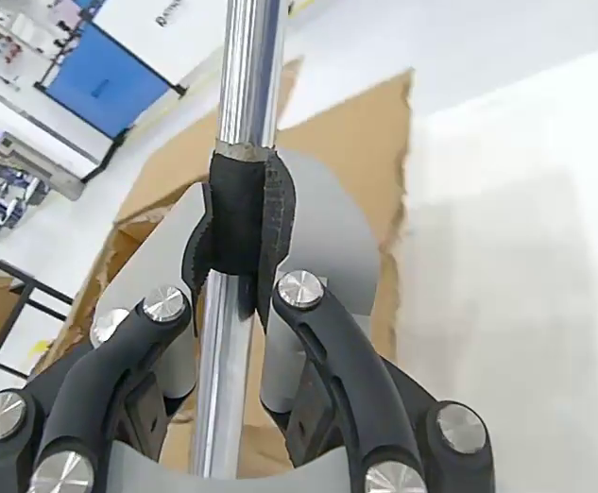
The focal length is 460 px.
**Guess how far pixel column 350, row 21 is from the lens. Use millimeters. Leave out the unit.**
2316

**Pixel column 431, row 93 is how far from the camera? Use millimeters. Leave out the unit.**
1558

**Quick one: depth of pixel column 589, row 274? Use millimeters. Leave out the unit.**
321

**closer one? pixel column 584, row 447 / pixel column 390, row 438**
pixel column 390, row 438

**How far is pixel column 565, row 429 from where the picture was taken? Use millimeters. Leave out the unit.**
293

